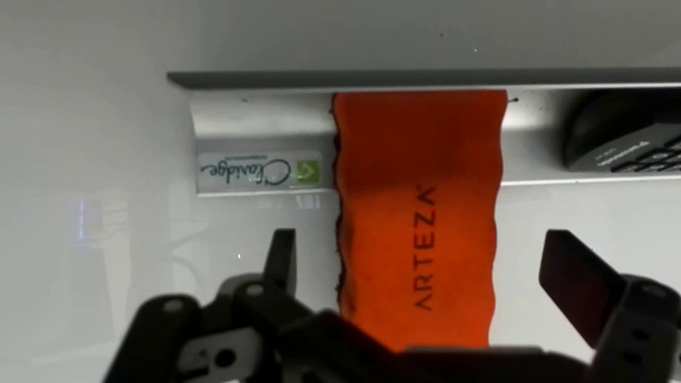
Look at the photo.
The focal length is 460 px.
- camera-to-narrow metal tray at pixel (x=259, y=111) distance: 177 mm
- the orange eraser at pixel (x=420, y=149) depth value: 149 mm
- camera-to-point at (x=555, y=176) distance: 203 mm
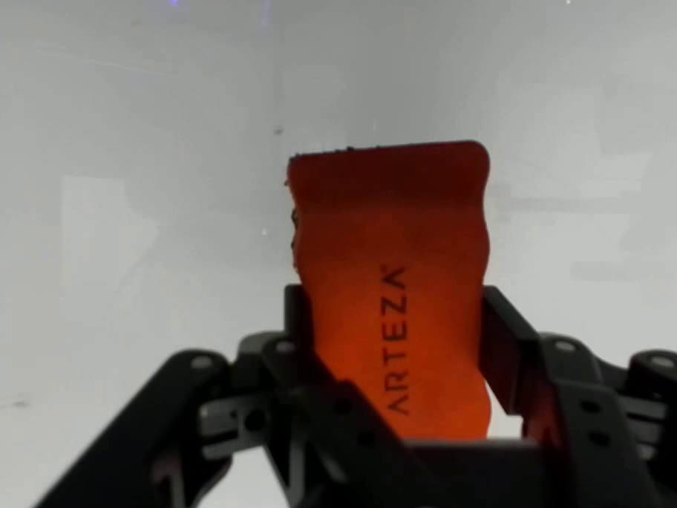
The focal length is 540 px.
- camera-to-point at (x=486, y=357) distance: 156 mm
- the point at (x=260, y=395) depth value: 116 mm
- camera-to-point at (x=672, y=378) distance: 118 mm
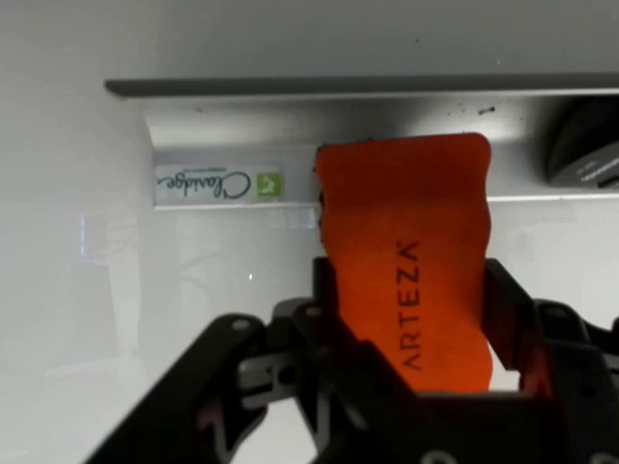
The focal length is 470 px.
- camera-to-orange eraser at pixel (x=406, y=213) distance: 148 mm
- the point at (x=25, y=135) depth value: 199 mm
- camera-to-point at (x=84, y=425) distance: 237 mm
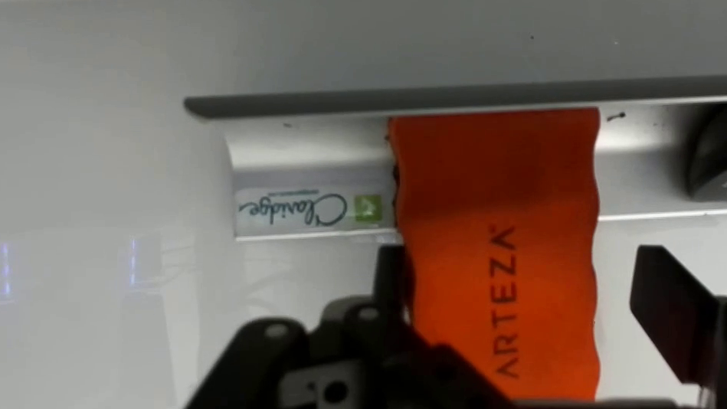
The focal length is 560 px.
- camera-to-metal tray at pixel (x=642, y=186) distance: 190 mm
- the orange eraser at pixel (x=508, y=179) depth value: 147 mm
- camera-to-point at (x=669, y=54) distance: 205 mm
